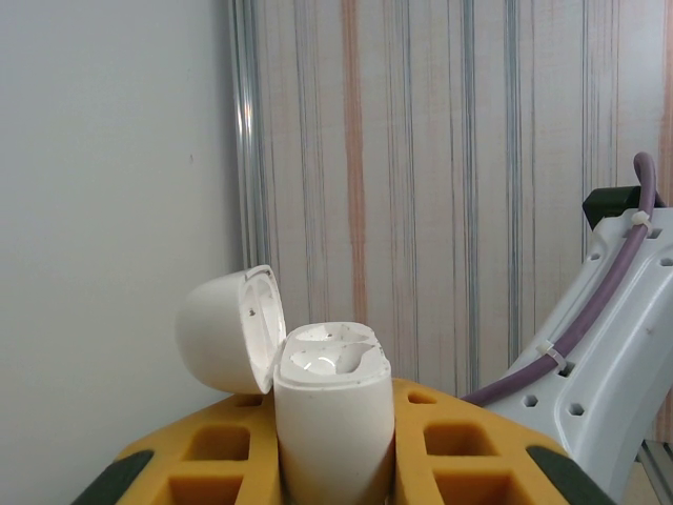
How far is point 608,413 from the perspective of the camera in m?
0.174

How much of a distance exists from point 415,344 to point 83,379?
594 millimetres

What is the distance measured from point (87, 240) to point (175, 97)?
1.133 ft

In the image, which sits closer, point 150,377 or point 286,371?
point 286,371

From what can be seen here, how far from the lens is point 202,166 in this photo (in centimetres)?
89.8

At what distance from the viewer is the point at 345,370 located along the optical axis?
0.233 feet

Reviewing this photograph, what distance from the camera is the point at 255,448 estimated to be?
0.066 metres

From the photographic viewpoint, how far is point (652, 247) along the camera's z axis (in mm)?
217

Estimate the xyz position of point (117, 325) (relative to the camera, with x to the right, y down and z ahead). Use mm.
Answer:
(-374, 127, 710)

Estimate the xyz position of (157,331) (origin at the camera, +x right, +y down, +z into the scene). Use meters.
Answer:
(-0.337, 0.153, 0.788)

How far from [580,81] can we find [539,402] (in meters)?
0.675

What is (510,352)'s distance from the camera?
755mm

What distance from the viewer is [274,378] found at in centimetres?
7.0

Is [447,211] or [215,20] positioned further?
[215,20]

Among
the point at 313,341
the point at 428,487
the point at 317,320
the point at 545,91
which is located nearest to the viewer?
the point at 428,487

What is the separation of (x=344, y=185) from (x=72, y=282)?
52.0 centimetres

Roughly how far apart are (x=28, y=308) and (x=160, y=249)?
24.8 centimetres

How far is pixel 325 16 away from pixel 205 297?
0.913m

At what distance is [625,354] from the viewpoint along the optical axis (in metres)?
0.185

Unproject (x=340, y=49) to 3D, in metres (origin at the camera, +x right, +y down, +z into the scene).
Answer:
(0.015, -0.412, 0.836)

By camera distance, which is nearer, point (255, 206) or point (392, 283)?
point (392, 283)

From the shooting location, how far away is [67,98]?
0.628 metres

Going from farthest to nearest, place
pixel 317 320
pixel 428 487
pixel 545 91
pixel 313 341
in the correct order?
pixel 317 320, pixel 545 91, pixel 313 341, pixel 428 487
